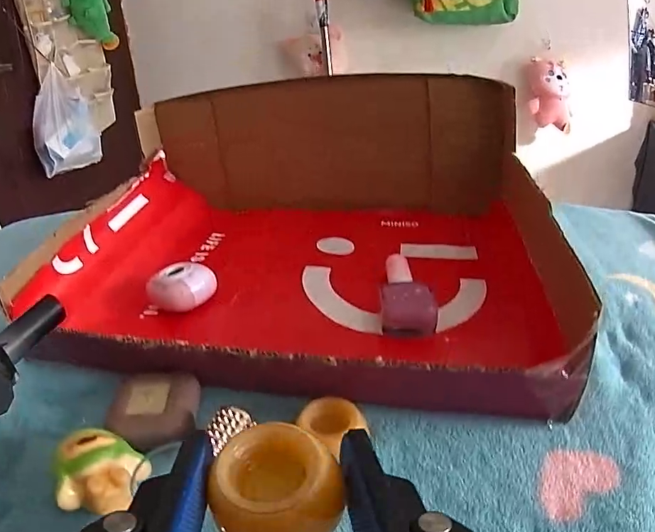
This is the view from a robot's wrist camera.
Question: Can you see whether the point at (428, 123) or the point at (545, 412) is farther from the camera?
Answer: The point at (428, 123)

Question: Which is at less depth: the point at (482, 320) or the point at (300, 29)?
Answer: The point at (482, 320)

Question: Compute the depth of the point at (292, 220) in camera coordinates. Measure in cm.
Answer: Around 43.2 cm

Question: From this vantage point, how far off is the point at (72, 400) (cm)?
Answer: Around 22.6 cm

Question: In this picture, how far from the camera is the point at (308, 158) (cm)?
Answer: Around 42.7 cm

Question: How far do you reckon the point at (292, 220) is from the point at (545, 412) (cm)?
Answer: Around 30.3 cm

